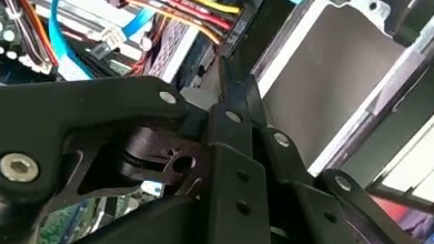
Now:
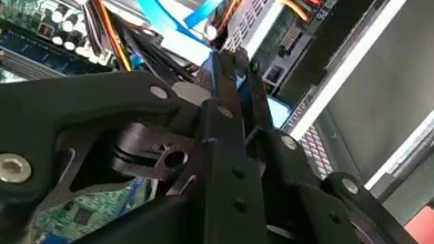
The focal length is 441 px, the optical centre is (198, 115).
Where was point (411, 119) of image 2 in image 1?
[335, 127]
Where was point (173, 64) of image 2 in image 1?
[112, 74]
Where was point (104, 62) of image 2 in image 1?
[47, 71]
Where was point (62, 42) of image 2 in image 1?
[4, 52]
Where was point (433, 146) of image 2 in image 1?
[346, 158]
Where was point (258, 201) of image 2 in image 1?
on the gripper
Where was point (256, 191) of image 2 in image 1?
on the gripper
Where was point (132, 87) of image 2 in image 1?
on the gripper
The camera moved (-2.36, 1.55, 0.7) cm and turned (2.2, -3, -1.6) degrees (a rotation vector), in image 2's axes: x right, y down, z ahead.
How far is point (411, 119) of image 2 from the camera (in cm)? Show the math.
Same point in image 1: (335, 127)
Lens distortion: small
Without the rotation = (335, 127) rotated by (-2.2, 3, 1.6) degrees = (360, 149)
Shift in x = 360 - 411 = -51 px
Pixels from centre = 360 - 198 = 162 px
Depth = (focal length × move right - pixels from centre × move ahead) / shift = (441 × (-2.36) - 162 × 0.7) / (-51) = (-1040.76 - 113.4) / (-51) = -1154.16 / (-51) = 22.6 cm
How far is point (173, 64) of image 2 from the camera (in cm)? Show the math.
Same point in image 1: (112, 74)
Lens distortion: small
Without the rotation = (112, 74) rotated by (-2.2, 3, 1.6) degrees = (137, 89)
Shift in x = 137 - 173 = -36 px
Pixels from centre = 137 - 198 = -61 px
Depth = (focal length × move right - pixels from centre × move ahead) / shift = (441 × (-2.36) - (-61) × 0.7) / (-36) = (-1040.76 - (-42.7)) / (-36) = -998.06 / (-36) = 27.7 cm
